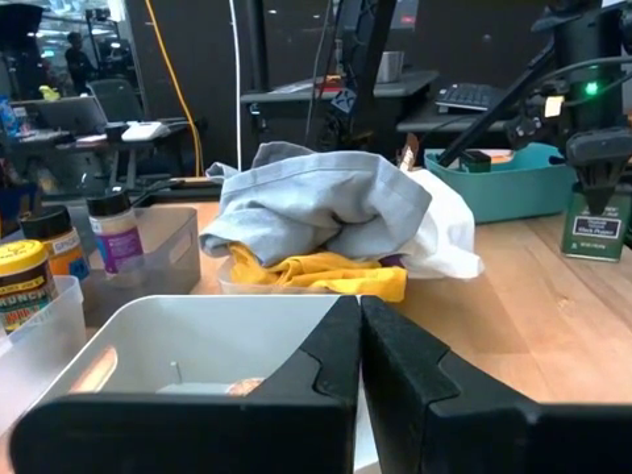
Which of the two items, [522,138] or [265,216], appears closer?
[265,216]

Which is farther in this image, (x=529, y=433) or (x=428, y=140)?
(x=428, y=140)

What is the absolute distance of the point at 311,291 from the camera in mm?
319

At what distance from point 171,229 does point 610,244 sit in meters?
0.51

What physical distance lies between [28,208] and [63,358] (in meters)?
2.69

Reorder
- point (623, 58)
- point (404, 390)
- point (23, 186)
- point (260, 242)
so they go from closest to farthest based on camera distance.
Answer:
point (404, 390), point (260, 242), point (623, 58), point (23, 186)

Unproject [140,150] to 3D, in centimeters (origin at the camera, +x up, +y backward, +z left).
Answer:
(50.7, -248.0, 103.5)

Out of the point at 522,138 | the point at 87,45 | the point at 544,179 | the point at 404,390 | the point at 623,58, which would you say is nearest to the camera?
the point at 404,390

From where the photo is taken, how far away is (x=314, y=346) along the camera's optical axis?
75 mm

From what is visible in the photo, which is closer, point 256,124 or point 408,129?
point 408,129

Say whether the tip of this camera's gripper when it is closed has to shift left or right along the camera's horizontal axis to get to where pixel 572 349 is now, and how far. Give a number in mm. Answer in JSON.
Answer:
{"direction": "right", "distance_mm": 207}

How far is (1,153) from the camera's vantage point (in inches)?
87.49

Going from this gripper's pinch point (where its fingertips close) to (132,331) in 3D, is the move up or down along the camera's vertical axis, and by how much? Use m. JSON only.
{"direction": "down", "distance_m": 0.050}

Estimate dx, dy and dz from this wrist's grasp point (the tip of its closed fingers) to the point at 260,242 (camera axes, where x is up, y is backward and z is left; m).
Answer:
(0.015, -0.213, 0.050)

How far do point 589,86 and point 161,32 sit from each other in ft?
9.37

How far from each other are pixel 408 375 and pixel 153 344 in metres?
0.30

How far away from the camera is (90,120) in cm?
246.1

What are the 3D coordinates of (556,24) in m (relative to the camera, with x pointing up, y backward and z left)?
(0.220, -0.444, -0.248)

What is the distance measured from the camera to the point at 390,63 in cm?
120.1

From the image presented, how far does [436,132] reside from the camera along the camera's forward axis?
1006 mm

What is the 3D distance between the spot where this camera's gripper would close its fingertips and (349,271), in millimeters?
223

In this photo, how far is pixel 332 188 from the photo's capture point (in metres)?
0.33

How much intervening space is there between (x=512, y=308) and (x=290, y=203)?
0.25 m

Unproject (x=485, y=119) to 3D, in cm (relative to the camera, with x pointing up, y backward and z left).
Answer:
(20.5, -74.8, -29.4)

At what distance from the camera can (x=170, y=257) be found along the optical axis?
43.4 cm

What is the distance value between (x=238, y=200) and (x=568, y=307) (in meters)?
0.33

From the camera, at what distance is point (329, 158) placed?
0.34m
